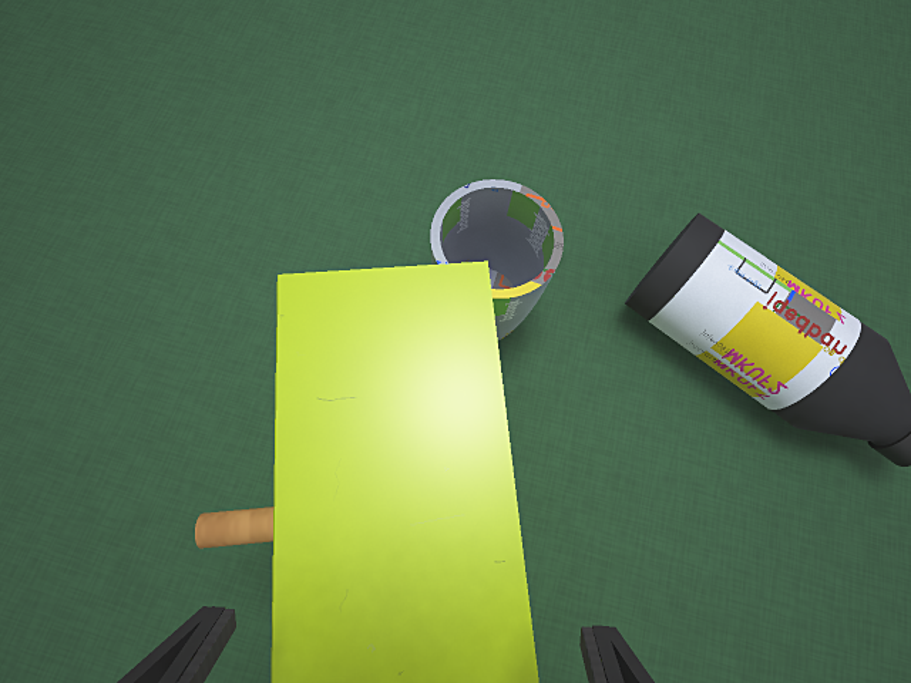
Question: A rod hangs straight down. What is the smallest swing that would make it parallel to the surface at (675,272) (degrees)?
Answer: 53

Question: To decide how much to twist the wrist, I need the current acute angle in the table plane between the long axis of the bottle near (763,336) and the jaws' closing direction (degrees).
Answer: 37

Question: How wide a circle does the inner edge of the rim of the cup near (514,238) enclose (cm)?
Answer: 4.9

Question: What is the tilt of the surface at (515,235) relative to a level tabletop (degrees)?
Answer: 87

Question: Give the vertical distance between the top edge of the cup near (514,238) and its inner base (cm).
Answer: 7.1

